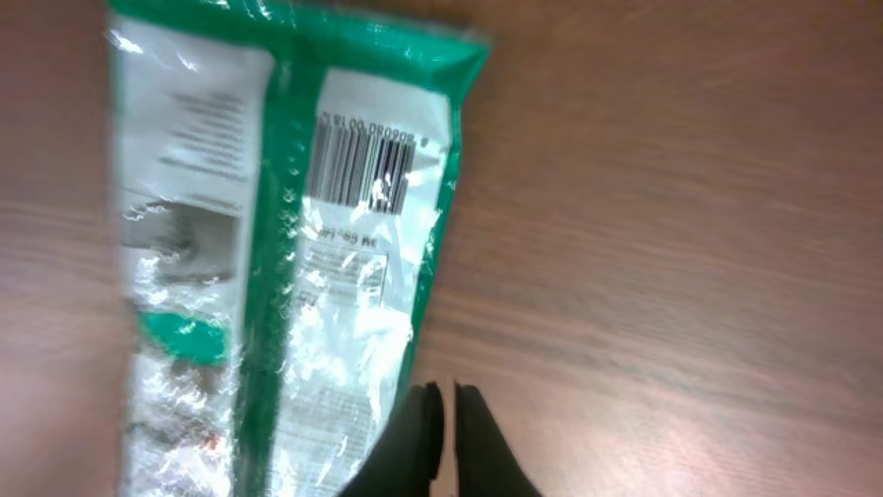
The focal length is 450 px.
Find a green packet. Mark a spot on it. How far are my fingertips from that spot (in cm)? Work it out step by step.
Where the fingertips would meet: at (436, 411), depth ~ 9.5 cm
Green packet: at (278, 276), depth ~ 17.7 cm
Forward = object depth - fingertip depth = 17.7 - 9.5 = 8.2 cm
Right of the fingertips ~ -6.3 cm
Down from the fingertips ~ -2.3 cm
Distance = sqrt(forward**2 + right**2 + down**2) = sqrt(8.2**2 + (-6.3)**2 + (-2.3)**2) = 10.6 cm
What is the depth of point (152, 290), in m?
0.19
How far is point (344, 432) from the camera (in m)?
0.20
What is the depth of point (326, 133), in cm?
15.9
